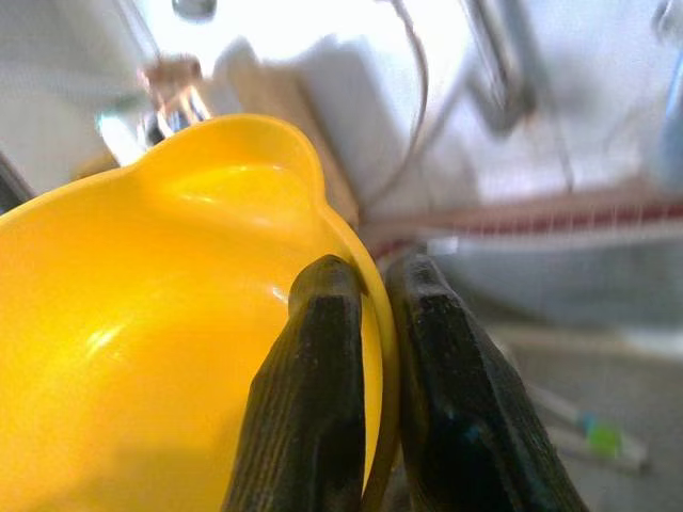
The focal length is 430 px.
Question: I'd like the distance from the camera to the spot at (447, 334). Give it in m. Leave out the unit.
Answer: 0.067

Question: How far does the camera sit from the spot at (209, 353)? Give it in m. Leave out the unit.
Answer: 0.145

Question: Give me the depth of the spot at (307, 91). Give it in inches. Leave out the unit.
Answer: 25.5

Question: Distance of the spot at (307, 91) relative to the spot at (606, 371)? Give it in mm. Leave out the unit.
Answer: 532

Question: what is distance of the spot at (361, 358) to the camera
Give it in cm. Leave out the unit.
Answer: 6.4

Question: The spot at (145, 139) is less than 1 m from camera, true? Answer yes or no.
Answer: Yes.

